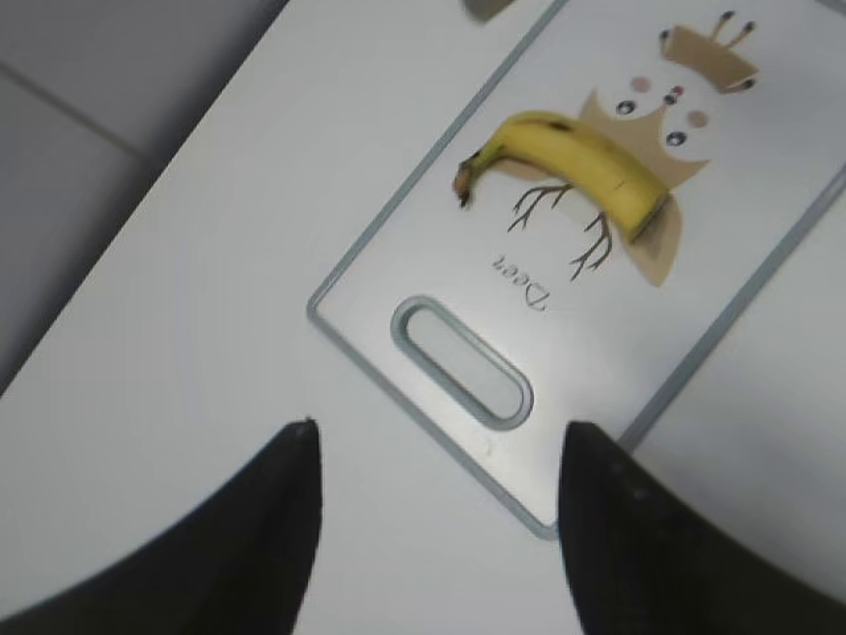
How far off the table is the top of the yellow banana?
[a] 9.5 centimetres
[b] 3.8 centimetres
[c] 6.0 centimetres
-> b
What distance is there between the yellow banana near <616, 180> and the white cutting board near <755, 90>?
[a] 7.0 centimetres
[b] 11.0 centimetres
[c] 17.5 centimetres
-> b
